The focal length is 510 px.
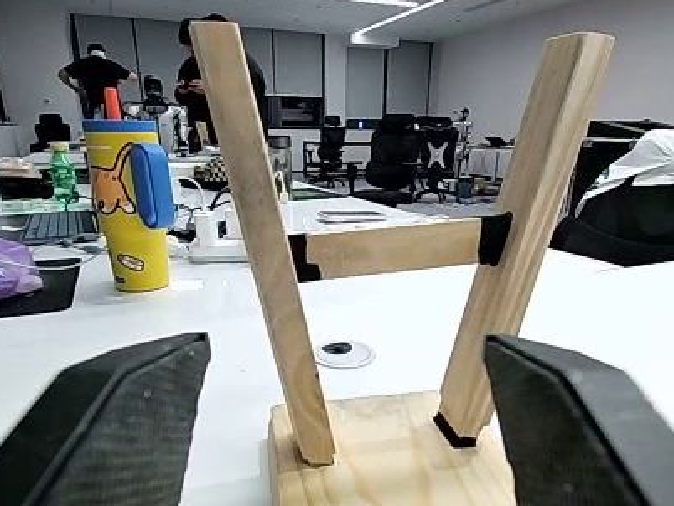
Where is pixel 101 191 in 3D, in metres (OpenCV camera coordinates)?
(-0.284, -0.072, 0.629)

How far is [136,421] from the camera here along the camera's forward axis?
70 millimetres

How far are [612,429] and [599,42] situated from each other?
0.814 feet

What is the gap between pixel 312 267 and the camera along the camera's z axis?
0.26 m

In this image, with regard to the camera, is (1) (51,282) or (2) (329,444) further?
(1) (51,282)

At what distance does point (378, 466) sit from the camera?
10.21 inches

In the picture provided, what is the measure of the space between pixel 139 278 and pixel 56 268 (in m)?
0.20

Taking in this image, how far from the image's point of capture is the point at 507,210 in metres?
0.28

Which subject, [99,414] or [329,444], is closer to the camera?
[99,414]

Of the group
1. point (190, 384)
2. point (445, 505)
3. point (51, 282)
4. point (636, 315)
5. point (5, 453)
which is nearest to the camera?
point (5, 453)

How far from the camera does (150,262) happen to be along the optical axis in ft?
2.15

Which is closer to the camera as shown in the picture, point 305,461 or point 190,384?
point 190,384

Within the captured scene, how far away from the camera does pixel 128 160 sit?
24.26 inches

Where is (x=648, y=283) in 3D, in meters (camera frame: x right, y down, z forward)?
(0.415, 0.043, 0.677)

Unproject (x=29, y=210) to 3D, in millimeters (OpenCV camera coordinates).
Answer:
(-725, -97, 1228)

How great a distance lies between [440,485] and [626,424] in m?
0.21

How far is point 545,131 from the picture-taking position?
0.877 feet

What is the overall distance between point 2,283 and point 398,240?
0.55 m

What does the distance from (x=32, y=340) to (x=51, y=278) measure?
248 millimetres

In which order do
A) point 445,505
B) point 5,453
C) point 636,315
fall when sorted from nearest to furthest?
1. point 5,453
2. point 445,505
3. point 636,315

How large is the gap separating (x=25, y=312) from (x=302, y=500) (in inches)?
19.05

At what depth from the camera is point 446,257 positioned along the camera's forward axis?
0.27m

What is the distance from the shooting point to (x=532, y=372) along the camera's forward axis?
0.08 metres
